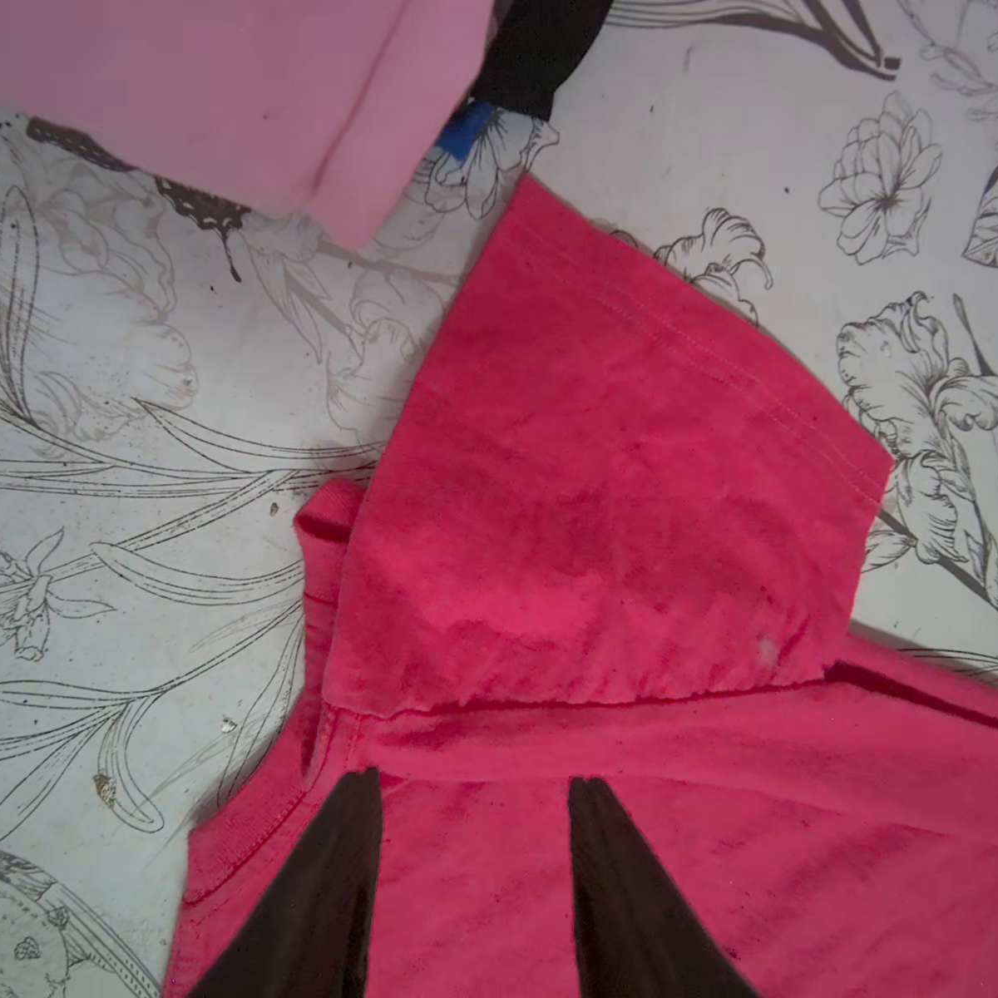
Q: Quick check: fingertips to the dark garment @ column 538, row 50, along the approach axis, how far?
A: about 0.145 meters
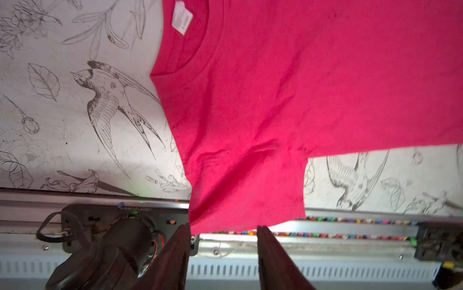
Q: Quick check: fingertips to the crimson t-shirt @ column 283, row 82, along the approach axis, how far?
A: about 0.186 meters
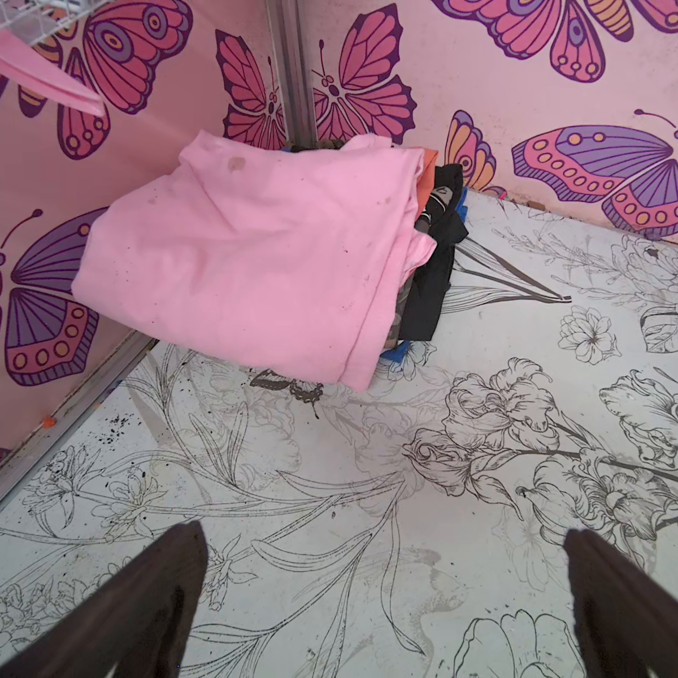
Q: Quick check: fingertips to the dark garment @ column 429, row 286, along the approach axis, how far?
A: about 0.261 meters
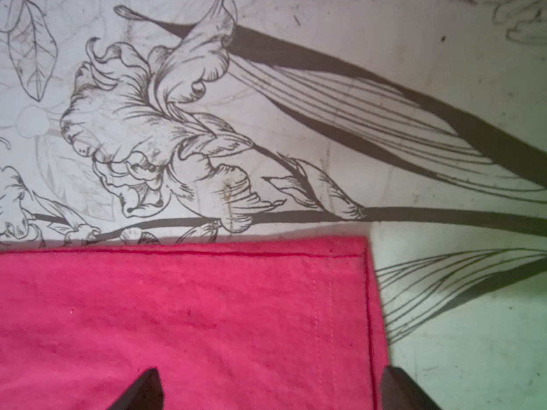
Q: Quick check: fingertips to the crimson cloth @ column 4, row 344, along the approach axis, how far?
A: about 0.064 meters
